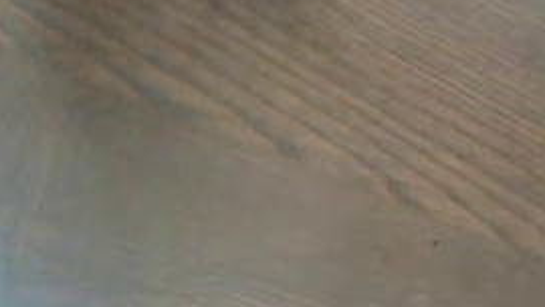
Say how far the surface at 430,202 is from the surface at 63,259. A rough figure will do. 24 cm.
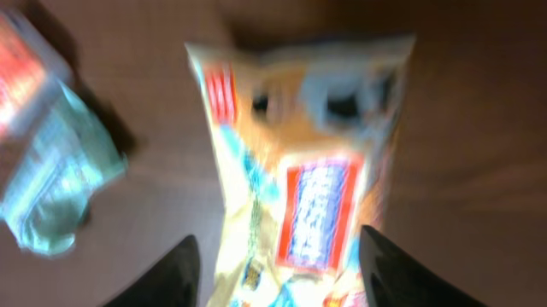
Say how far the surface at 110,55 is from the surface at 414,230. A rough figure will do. 27 cm.
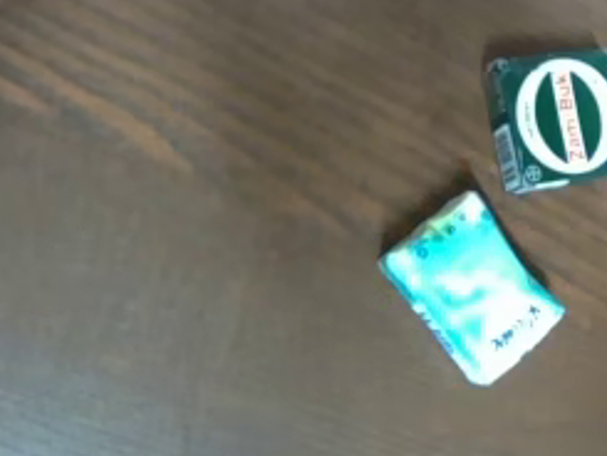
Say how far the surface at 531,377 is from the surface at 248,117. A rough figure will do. 18 cm.
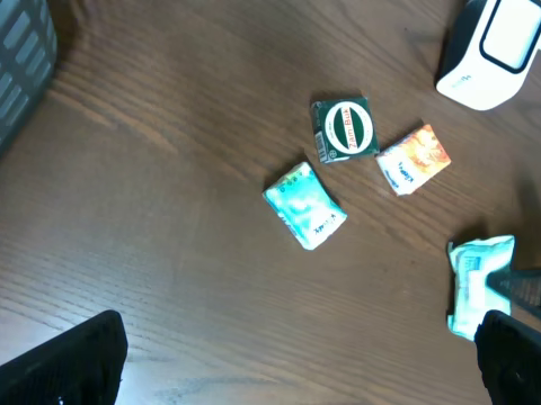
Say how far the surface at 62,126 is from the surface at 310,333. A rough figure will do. 31 cm.
